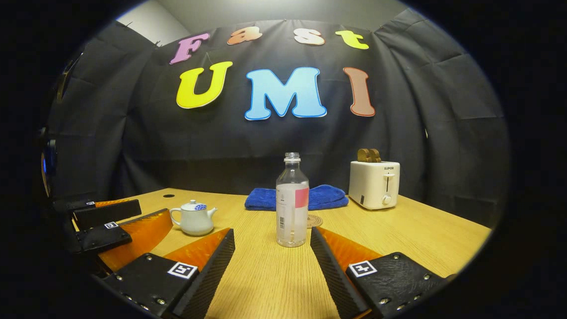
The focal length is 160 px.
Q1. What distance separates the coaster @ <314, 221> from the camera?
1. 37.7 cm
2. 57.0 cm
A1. 1

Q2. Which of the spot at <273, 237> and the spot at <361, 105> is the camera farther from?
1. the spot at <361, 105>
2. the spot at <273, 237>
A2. 1

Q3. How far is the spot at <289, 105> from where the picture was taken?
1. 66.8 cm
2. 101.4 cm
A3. 1

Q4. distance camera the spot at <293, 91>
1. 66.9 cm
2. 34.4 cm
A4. 1

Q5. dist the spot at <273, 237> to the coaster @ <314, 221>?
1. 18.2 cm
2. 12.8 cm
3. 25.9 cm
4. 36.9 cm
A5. 2

